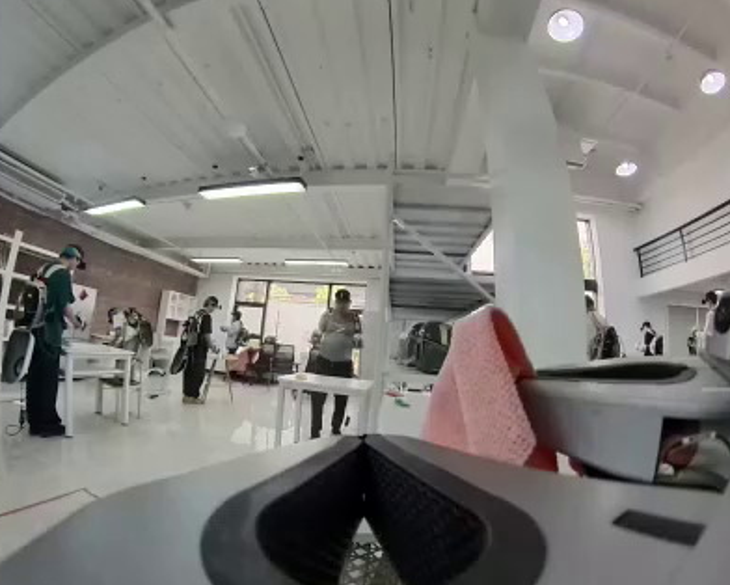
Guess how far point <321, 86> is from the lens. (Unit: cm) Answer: approximately 181.6cm
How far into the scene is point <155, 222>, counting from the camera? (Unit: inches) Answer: approximately 161.4in
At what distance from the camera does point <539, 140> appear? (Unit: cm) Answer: approximately 92.4cm
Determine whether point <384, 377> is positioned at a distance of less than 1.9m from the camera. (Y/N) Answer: Y
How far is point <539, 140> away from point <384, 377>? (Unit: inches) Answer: approximately 44.2in
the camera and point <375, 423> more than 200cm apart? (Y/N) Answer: N
